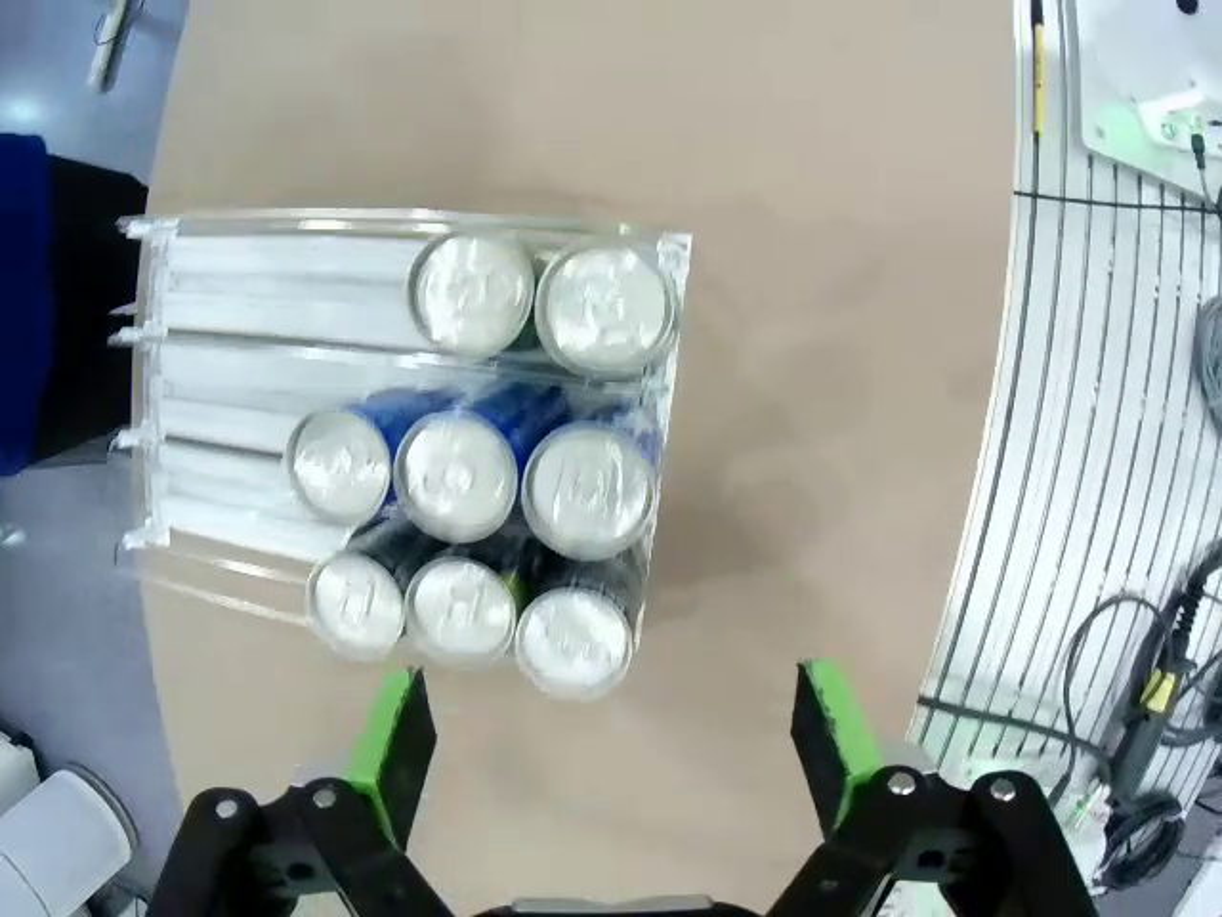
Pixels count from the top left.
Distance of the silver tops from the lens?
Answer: ~268 millimetres.
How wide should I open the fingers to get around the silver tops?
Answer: ~52 millimetres.
